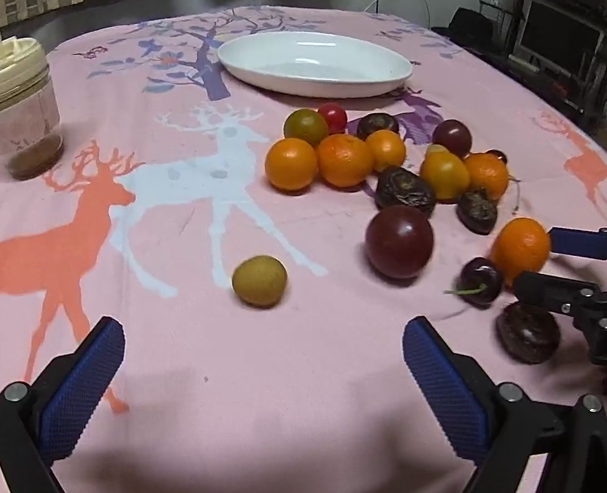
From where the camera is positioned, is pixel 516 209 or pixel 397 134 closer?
pixel 516 209

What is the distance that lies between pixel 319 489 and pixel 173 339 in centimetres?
10.1

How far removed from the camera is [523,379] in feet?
0.494

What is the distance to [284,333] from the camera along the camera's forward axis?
168mm

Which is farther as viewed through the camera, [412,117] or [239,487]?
[412,117]

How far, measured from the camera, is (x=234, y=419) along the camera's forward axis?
0.442 ft

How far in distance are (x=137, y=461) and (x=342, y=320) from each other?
12.2cm

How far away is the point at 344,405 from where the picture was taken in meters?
0.144

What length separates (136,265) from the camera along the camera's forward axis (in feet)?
0.606

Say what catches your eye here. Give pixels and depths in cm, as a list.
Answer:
- lidded cup [14, 109]: 18.2 cm
- small yellow-green fruit [259, 280]: 16.7 cm

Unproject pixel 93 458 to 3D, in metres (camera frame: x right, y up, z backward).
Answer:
(-0.089, -0.098, -0.109)

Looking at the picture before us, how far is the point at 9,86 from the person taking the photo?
167mm

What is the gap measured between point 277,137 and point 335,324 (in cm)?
18.7

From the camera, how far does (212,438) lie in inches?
5.02

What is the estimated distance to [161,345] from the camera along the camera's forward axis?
155 millimetres

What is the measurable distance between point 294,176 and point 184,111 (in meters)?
0.169

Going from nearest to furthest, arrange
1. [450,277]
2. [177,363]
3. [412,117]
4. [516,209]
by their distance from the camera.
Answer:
[177,363]
[450,277]
[516,209]
[412,117]

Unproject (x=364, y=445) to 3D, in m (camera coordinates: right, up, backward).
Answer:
(0.029, -0.088, -0.131)
